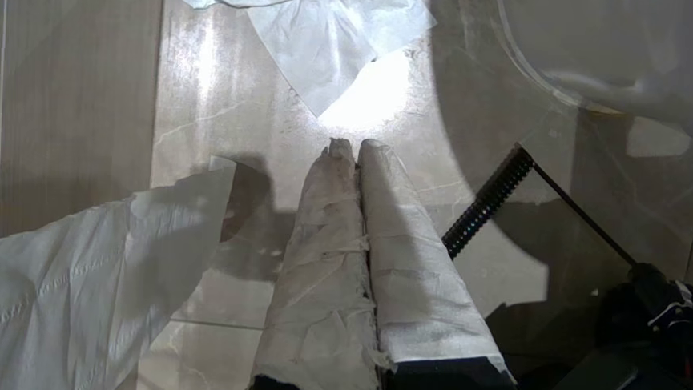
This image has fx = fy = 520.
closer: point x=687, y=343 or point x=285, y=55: point x=687, y=343
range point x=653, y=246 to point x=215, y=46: 21 in
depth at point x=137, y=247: 9 in
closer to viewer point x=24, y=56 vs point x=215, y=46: point x=24, y=56
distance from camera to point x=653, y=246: 24 in
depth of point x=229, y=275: 23 in
